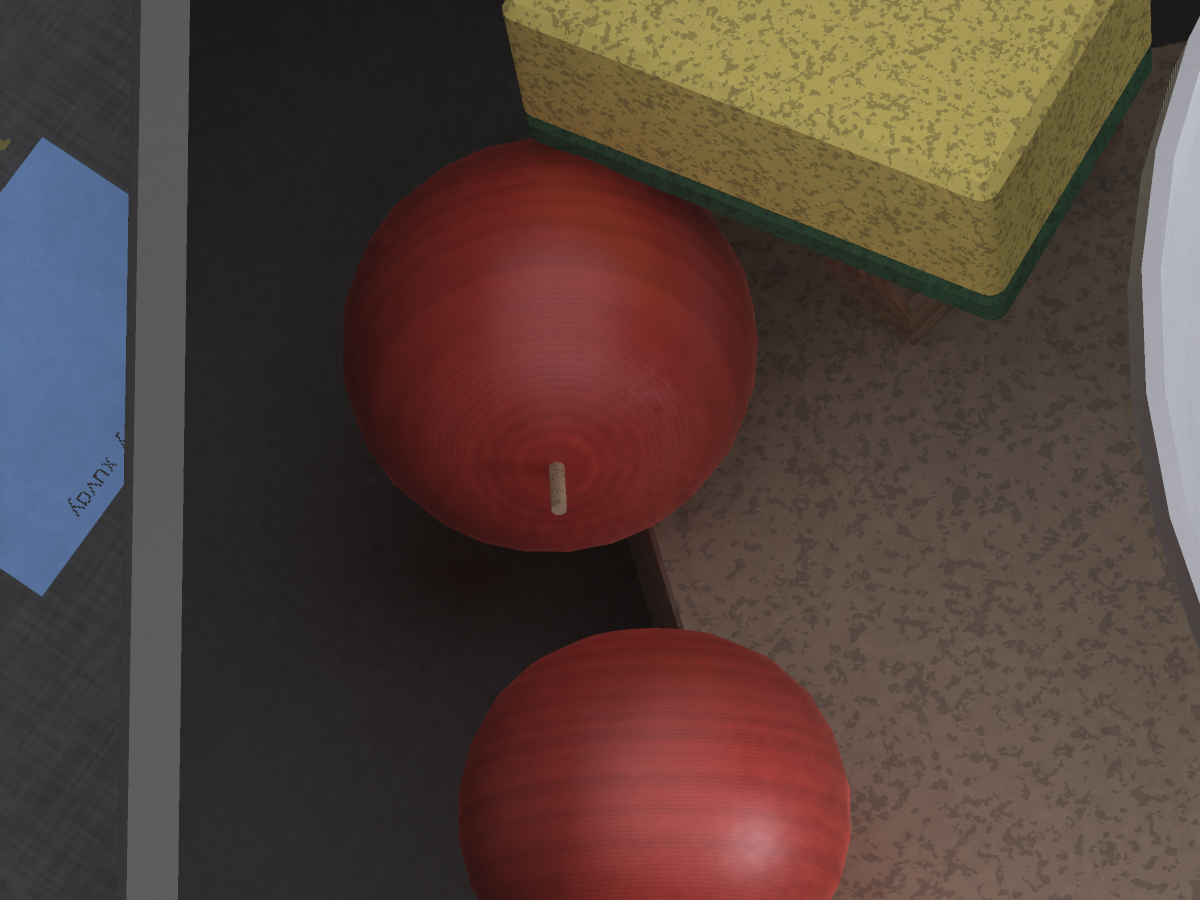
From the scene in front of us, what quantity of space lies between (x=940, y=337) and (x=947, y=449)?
2.3cm

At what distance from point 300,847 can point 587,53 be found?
173 mm

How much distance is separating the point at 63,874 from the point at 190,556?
6.1 centimetres

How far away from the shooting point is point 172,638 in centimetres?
62.9

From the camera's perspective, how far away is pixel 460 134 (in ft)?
2.897

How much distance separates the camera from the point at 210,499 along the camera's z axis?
859 millimetres

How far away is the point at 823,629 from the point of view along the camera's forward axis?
2.594ft

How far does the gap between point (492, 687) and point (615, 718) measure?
0.448 ft

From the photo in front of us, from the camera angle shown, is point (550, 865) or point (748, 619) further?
point (748, 619)

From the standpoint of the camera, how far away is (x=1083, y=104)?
743mm

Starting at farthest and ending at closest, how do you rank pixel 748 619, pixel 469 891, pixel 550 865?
pixel 469 891 → pixel 748 619 → pixel 550 865

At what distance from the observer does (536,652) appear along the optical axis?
858 mm

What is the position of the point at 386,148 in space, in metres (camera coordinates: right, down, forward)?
(-0.039, -0.056, 0.881)

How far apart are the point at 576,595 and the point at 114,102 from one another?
12.6cm

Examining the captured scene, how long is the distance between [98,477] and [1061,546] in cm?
18.0

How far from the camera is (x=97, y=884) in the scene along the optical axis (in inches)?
33.13

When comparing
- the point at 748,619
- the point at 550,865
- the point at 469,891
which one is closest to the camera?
the point at 550,865

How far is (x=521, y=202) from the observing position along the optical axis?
762mm

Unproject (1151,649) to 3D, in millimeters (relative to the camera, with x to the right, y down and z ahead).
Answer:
(91, 33, 785)

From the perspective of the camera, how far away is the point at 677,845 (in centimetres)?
71.5

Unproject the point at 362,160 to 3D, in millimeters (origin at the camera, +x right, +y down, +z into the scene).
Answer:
(-44, -53, 880)

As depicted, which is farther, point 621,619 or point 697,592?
point 621,619

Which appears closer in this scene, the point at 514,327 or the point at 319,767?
the point at 514,327
